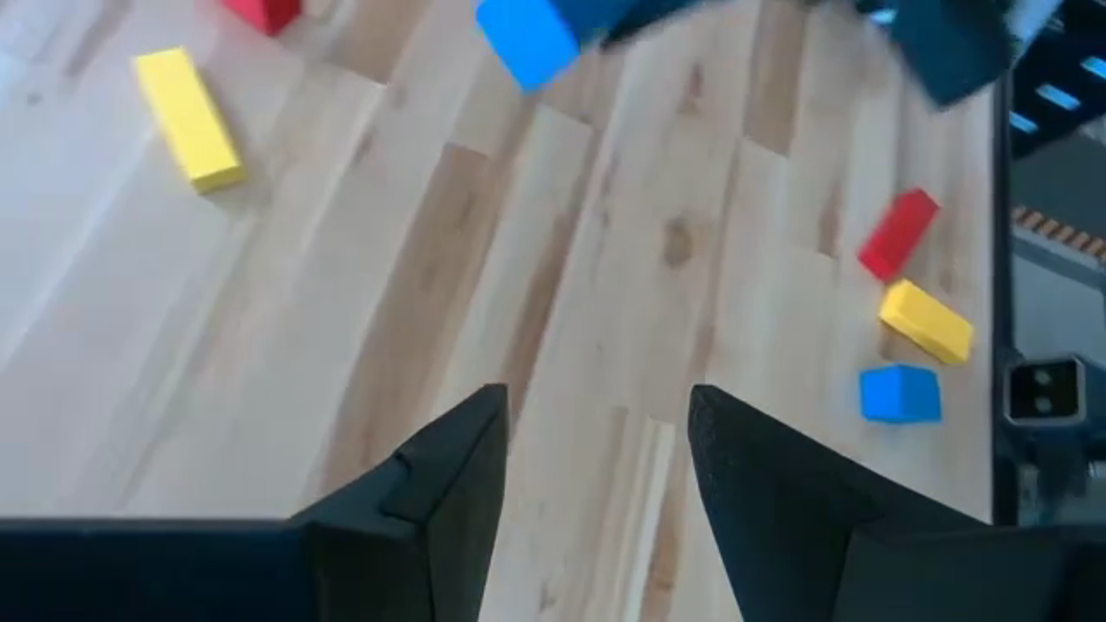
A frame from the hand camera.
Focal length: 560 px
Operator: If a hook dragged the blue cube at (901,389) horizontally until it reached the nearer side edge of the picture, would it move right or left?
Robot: Right.
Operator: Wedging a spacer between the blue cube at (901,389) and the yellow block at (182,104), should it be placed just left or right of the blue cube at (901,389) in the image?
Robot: Left.
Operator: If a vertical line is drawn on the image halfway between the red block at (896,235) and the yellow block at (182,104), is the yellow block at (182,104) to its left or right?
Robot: Left.
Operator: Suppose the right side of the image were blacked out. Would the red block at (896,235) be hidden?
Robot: Yes.
